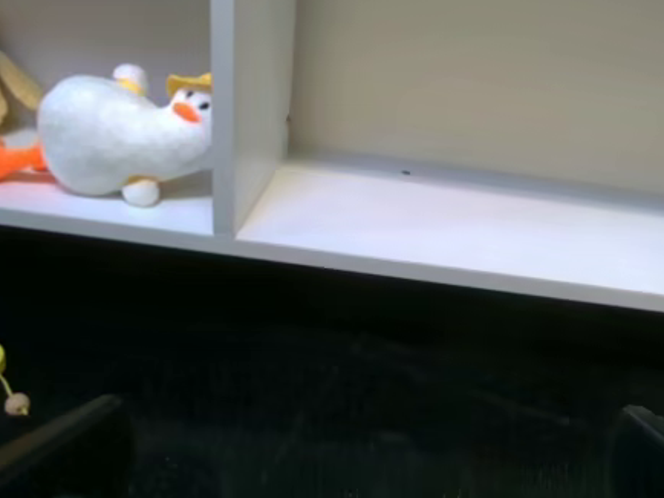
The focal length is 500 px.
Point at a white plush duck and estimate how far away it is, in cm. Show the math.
Location: (120, 143)
Endpoints: (79, 192), (93, 77)
Size in pixels = √((93 - 79)² + (192 - 77)²) = 116 px
Physical size ≈ 7.3 cm
Distance from the camera = focal length × physical size / size in pixels = 500 × 7.3 / 116 = 31.5 cm
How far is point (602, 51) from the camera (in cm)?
43.6
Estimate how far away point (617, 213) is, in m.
0.436
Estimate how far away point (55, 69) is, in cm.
41.7
